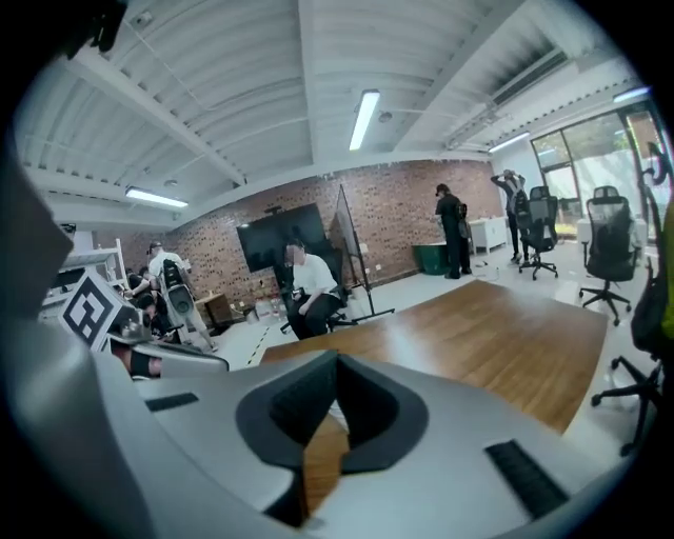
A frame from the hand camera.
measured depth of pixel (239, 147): 1.90 metres
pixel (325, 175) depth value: 2.82 metres
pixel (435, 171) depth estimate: 2.97 metres
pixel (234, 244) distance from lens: 2.84 metres
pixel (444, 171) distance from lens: 2.99 metres
